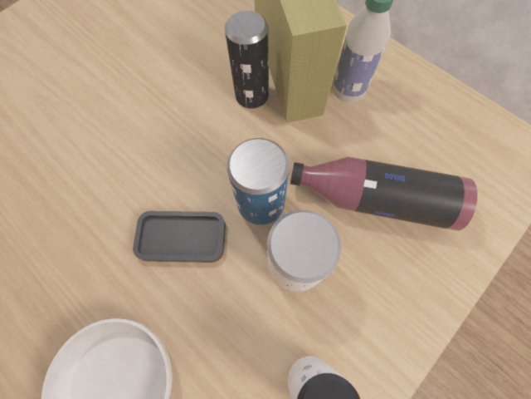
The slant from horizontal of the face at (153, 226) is 0 deg.
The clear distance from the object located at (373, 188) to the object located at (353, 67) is 0.118 m.
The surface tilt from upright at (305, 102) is 0 deg.
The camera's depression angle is 70 deg.
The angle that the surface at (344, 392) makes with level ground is 1 deg.
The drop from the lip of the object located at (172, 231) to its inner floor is 0.008 m.
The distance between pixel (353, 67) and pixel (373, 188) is 0.174 m.
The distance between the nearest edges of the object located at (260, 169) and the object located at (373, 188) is 0.008 m.
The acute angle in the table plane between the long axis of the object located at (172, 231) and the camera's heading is 86 deg.
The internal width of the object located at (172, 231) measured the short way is 0.052 m.
